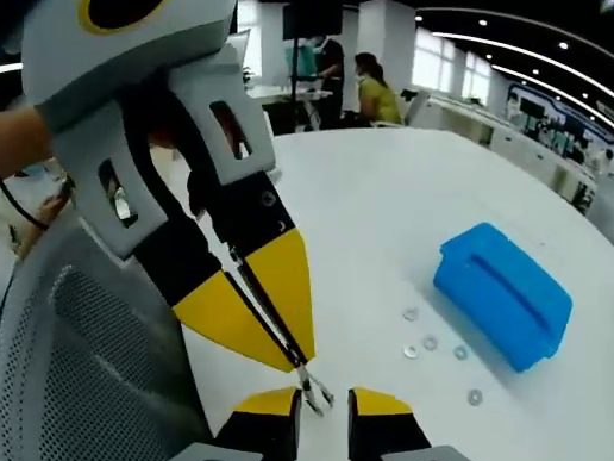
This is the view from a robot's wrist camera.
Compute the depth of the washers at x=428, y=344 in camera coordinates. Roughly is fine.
about 20 centimeters
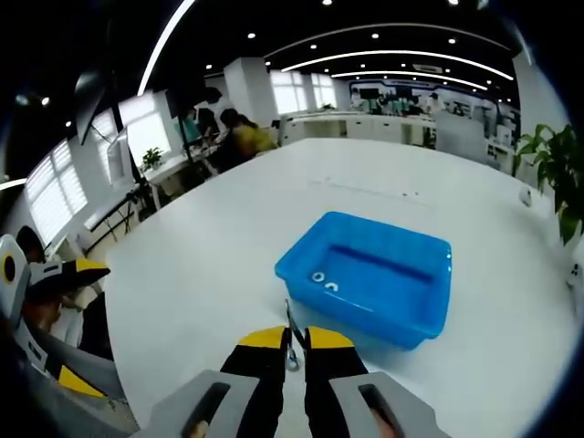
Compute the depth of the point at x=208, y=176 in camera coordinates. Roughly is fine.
about 217 centimeters
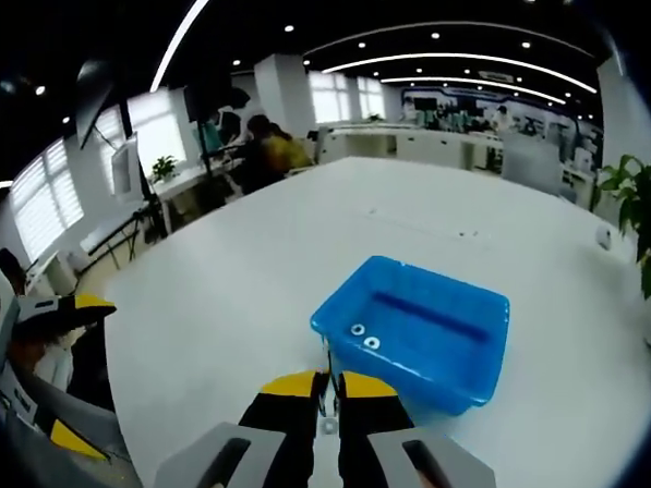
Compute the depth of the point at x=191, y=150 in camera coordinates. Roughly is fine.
about 361 centimeters
